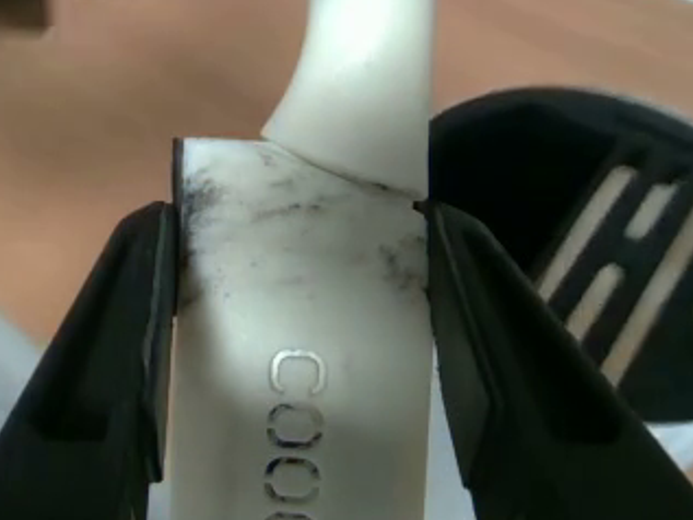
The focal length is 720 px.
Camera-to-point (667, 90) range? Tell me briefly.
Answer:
Along the camera's viewing axis, point (667, 90) is 561 millimeters out.
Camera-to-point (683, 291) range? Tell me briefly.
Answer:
Along the camera's viewing axis, point (683, 291) is 227 millimeters out.
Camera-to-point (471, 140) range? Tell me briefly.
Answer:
Along the camera's viewing axis, point (471, 140) is 264 millimeters out.
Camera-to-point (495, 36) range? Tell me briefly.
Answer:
Along the camera's viewing axis, point (495, 36) is 600 millimeters out.
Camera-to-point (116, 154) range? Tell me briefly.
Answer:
Along the camera's viewing axis, point (116, 154) is 508 millimeters out.
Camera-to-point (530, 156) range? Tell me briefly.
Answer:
Along the camera's viewing axis, point (530, 156) is 265 millimeters out.
